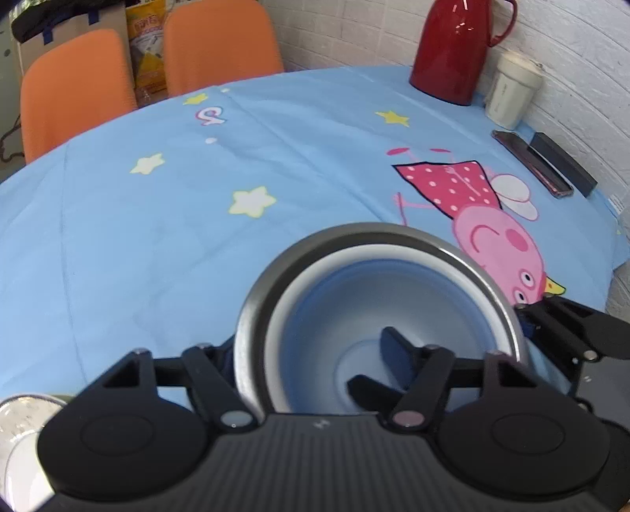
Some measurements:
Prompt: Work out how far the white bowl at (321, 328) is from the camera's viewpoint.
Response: 14.0 centimeters from the camera.

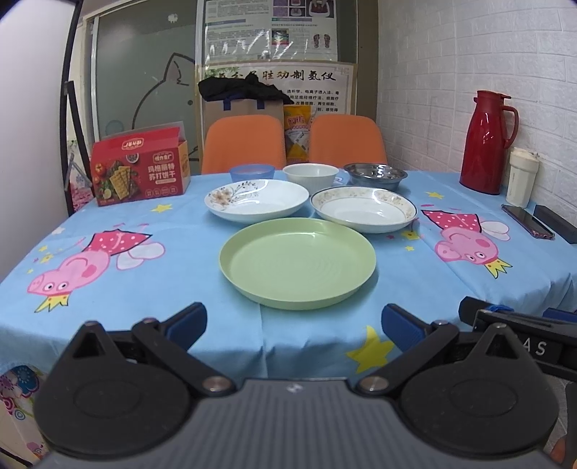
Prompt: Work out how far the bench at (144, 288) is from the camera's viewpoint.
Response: 26.5 centimeters from the camera.

